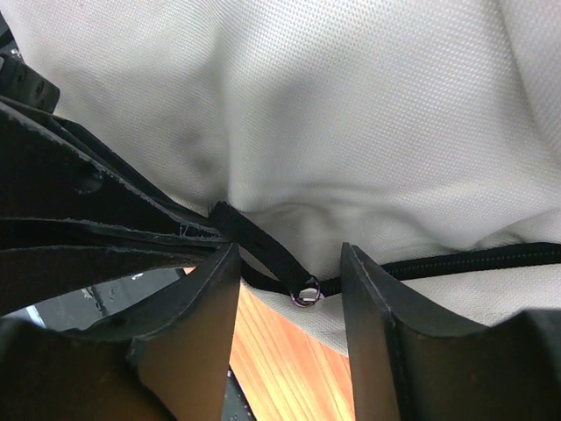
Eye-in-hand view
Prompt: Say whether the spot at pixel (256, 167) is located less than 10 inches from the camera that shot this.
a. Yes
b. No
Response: a. Yes

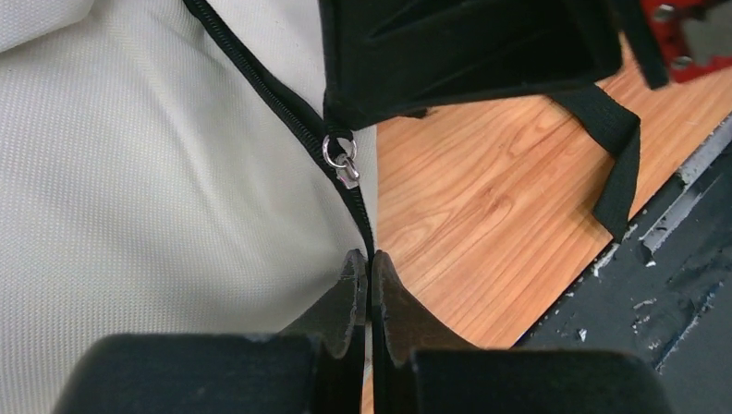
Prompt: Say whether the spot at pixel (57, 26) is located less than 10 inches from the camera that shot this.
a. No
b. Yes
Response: b. Yes

